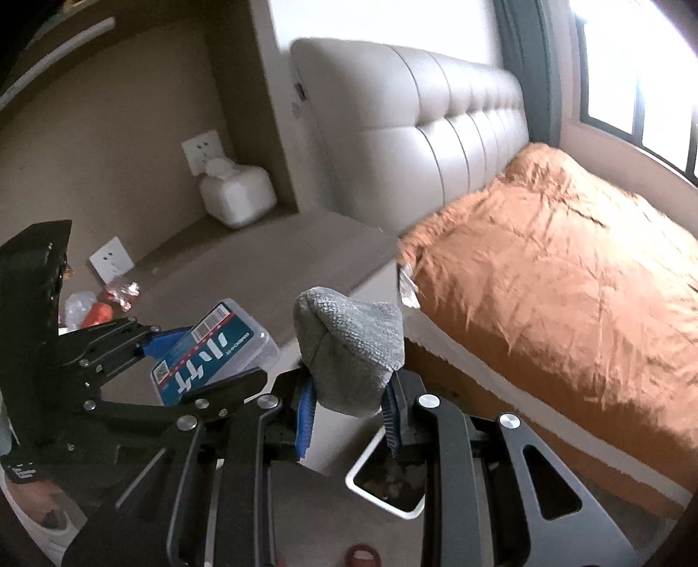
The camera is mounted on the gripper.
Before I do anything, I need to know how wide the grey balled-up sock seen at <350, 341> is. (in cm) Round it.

4 cm

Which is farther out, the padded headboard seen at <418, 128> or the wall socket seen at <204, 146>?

The padded headboard

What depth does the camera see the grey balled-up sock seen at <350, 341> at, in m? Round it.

0.09 m

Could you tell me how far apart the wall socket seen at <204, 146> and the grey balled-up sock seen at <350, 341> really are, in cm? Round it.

57 cm

